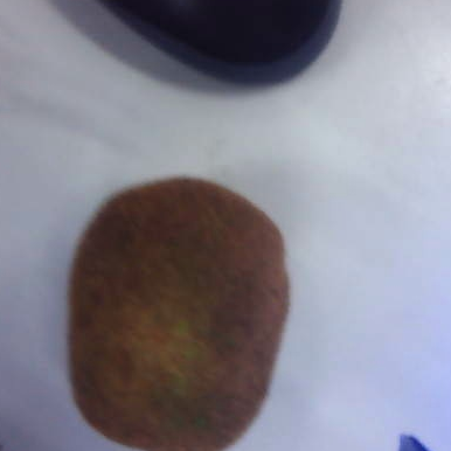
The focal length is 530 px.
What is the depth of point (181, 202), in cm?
12.8
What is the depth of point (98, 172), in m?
0.17
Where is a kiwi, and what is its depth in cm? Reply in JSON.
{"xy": [178, 316], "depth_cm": 11.5}
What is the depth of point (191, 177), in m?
0.16
